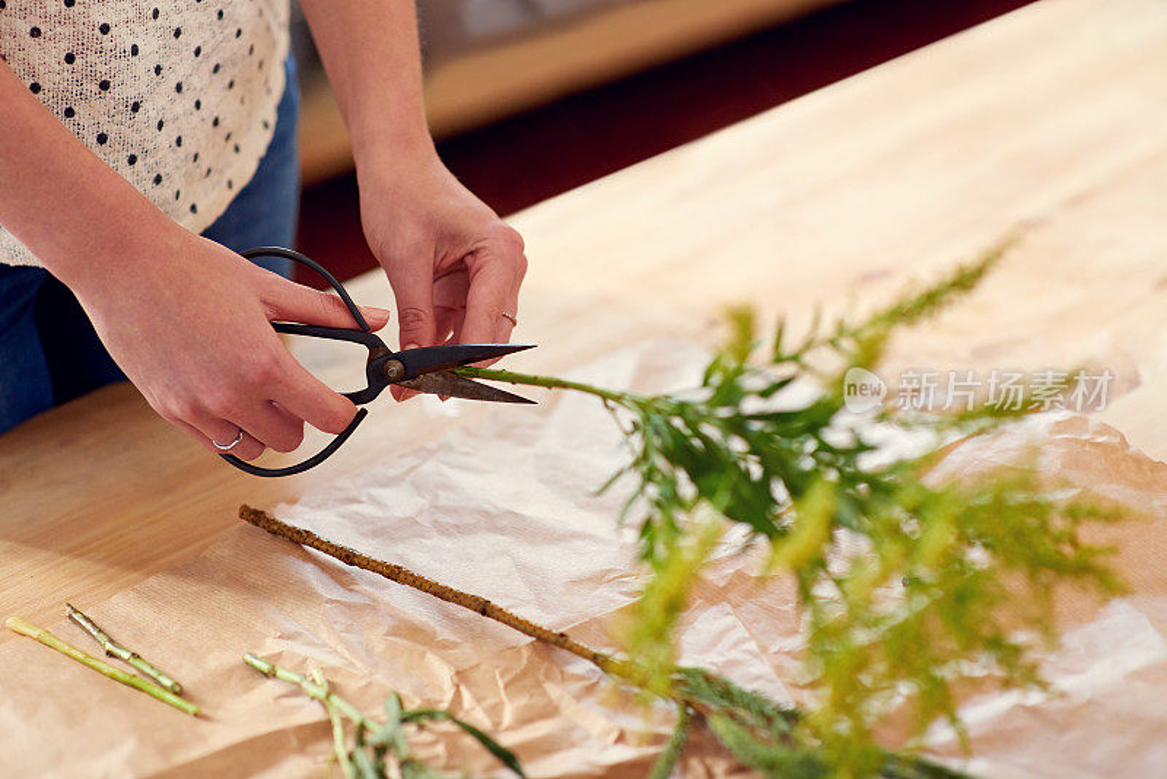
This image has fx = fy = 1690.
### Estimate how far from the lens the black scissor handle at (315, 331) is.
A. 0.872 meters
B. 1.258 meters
A

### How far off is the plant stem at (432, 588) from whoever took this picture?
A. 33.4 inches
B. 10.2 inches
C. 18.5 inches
A

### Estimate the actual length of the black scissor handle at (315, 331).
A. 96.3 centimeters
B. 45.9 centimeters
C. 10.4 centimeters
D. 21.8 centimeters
C

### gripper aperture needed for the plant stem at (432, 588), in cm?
0.7 centimeters

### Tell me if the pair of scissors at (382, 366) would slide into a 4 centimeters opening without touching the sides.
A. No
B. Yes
A

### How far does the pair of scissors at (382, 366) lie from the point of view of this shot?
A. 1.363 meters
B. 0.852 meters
B

